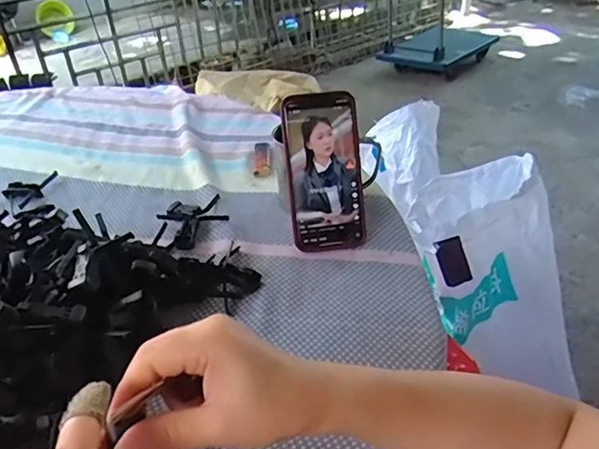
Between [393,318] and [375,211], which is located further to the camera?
[375,211]

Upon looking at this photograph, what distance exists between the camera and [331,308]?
18.43 inches

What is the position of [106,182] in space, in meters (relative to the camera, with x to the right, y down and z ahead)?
(-0.255, -0.056, 0.674)

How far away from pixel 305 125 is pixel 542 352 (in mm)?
876

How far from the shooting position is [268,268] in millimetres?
516

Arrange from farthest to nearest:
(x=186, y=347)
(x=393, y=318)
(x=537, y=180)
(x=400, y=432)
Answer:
(x=537, y=180) > (x=393, y=318) > (x=400, y=432) > (x=186, y=347)

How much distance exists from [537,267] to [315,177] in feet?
2.169

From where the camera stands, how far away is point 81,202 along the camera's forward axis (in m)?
0.645

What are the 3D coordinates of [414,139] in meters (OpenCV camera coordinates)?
(0.273, -0.202, 1.212)

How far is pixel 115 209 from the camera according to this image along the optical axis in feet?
2.036

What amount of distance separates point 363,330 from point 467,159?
2152 millimetres

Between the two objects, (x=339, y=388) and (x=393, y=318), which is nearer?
(x=339, y=388)

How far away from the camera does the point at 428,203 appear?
1149mm

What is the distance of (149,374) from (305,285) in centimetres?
24.5

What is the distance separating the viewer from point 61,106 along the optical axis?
0.924 m

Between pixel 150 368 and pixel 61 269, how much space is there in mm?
204

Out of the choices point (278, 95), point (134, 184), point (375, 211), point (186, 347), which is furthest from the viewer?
point (278, 95)

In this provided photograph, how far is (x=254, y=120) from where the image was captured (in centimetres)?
83.2

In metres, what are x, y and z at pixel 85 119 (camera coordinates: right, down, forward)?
(-0.363, -0.178, 0.862)

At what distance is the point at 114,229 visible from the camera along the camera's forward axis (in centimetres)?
58.0

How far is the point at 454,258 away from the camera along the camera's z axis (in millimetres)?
925

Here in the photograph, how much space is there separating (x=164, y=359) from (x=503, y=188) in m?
0.960

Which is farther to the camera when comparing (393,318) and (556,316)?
(556,316)
